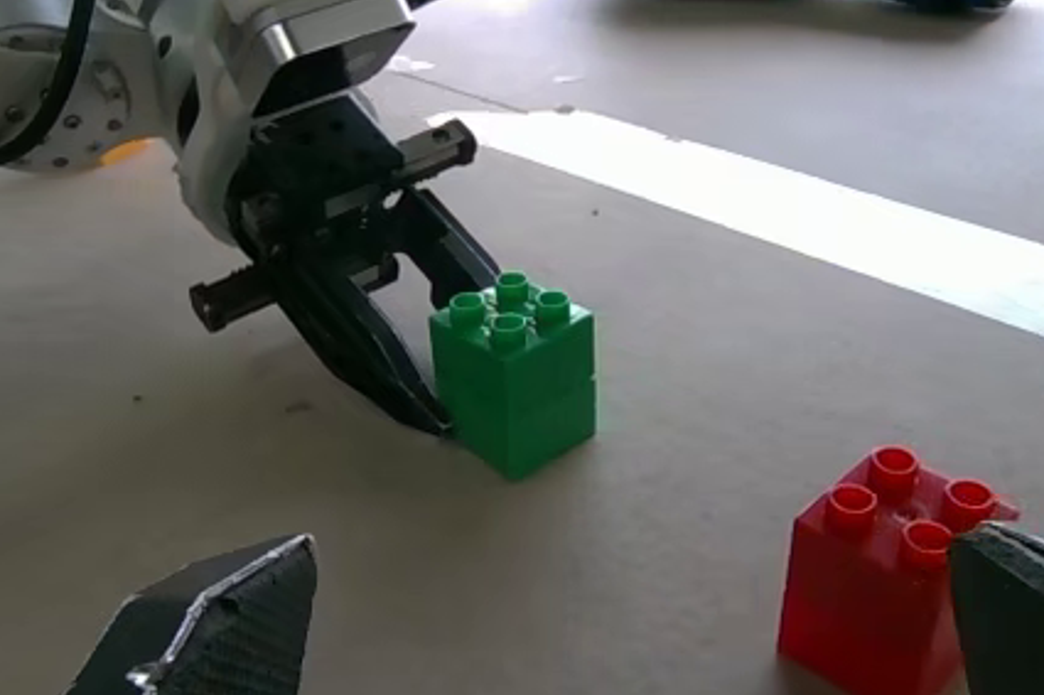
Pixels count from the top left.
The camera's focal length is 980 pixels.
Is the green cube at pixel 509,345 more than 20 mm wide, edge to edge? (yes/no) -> Yes
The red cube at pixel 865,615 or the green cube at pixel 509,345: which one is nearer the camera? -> Closer: the red cube
